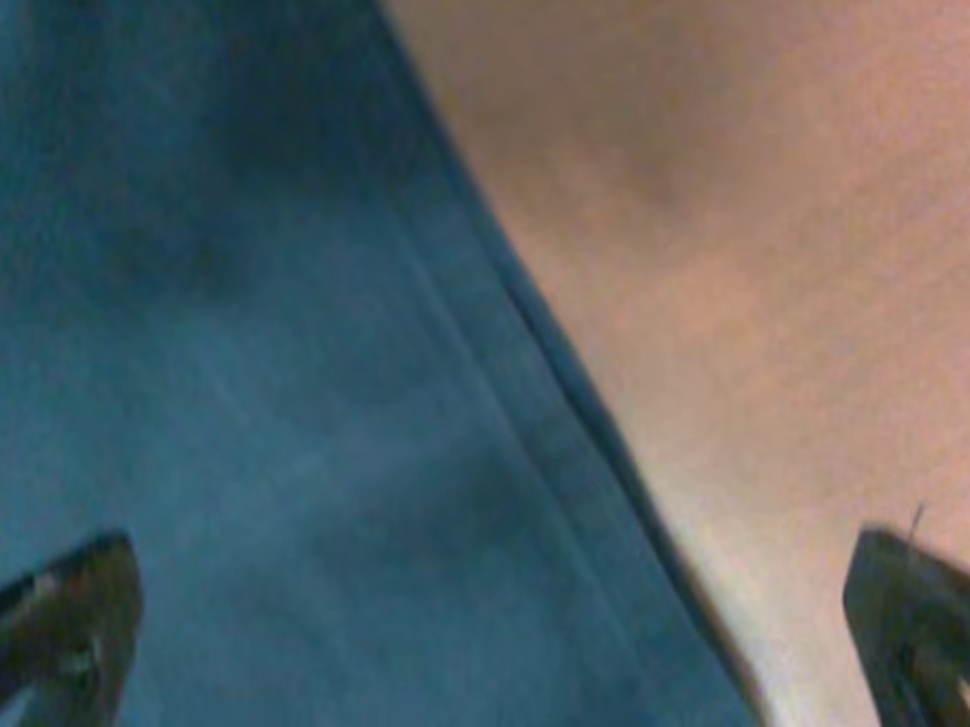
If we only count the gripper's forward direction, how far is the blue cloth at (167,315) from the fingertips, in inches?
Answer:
~2.6 inches.
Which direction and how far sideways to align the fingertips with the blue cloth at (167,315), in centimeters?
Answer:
6.8 centimeters left.
